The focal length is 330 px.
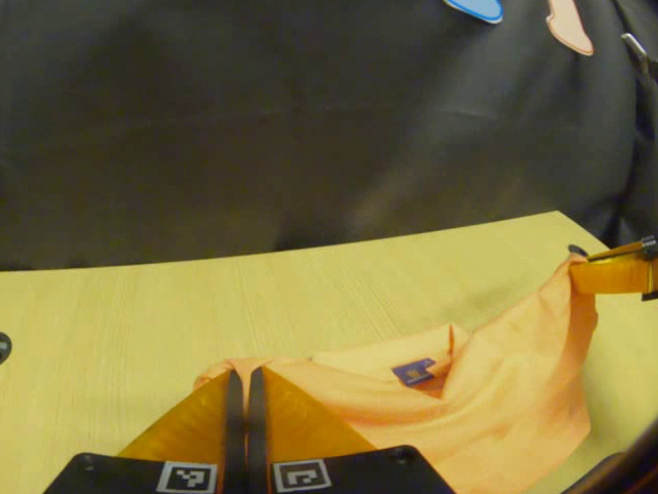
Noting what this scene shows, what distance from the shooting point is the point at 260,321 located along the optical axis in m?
0.302

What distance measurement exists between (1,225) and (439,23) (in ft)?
1.910

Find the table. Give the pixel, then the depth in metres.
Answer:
(77, 341), 0.227 metres

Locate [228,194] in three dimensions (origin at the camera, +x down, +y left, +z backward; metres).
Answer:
(-0.062, 0.104, -0.328)

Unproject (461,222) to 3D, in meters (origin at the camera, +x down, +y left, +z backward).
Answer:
(-0.041, -0.218, -0.504)

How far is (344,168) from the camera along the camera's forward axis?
0.363 meters

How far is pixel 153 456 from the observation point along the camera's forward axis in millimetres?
65

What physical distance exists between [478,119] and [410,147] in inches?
5.06

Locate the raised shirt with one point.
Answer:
(508, 392)

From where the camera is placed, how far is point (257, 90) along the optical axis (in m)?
0.272

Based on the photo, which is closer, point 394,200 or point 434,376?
point 434,376

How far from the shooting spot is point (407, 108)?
0.345 meters

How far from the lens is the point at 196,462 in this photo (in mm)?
67

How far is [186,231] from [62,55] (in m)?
0.251

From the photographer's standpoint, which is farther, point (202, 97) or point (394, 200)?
point (394, 200)

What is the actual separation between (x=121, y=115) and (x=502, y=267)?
516mm

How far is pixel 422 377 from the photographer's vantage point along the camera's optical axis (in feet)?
0.855

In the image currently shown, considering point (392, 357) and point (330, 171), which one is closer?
point (392, 357)

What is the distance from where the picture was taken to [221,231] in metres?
0.352
